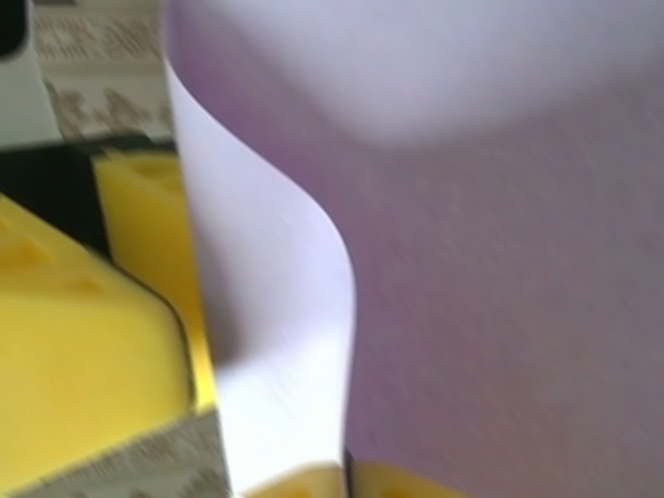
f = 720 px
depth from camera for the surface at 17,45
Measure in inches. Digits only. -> 6.0
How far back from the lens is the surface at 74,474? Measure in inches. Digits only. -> 29.8
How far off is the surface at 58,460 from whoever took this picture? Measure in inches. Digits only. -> 3.6
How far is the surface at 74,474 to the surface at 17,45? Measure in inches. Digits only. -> 27.4
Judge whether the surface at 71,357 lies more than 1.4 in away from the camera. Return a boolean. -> True
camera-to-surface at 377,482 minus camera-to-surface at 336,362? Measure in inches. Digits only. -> -0.8
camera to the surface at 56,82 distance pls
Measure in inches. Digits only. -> 25.0
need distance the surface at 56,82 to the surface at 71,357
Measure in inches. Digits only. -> 23.9
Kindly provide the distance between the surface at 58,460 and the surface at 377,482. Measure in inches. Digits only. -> 1.6
